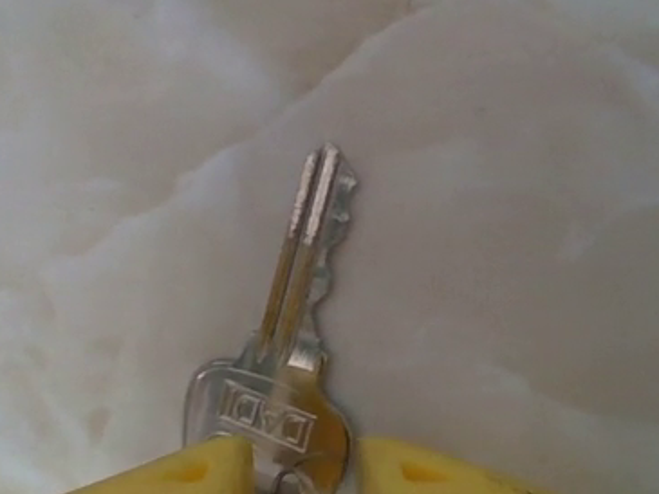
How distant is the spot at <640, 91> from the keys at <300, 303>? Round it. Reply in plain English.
They're about 5 cm apart.

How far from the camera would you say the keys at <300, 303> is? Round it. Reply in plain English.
Somewhere near 10 cm.

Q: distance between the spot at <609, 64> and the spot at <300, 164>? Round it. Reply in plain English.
About 4 cm, straight-line.

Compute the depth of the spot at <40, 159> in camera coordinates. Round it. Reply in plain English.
Approximately 11 cm.

